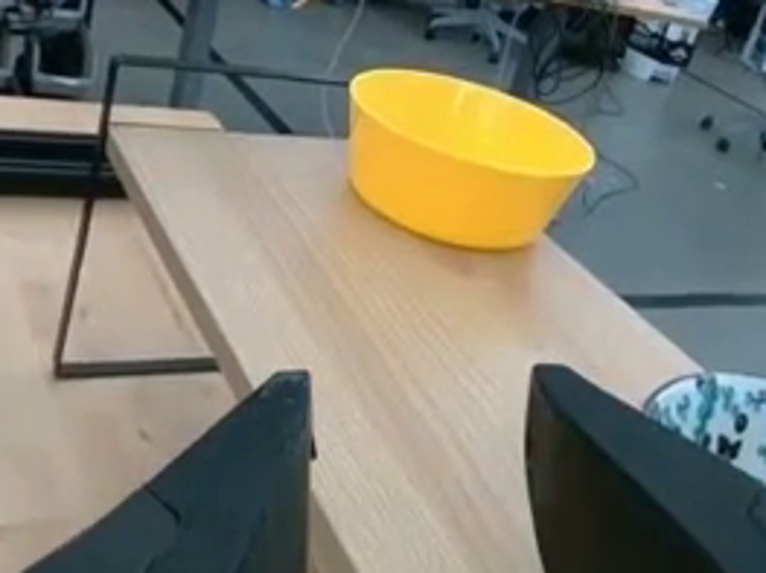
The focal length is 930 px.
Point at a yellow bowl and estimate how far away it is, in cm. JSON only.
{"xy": [467, 164], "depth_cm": 39.2}
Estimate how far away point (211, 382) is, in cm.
52.7
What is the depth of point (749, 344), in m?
2.672
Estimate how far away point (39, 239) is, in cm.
61.7
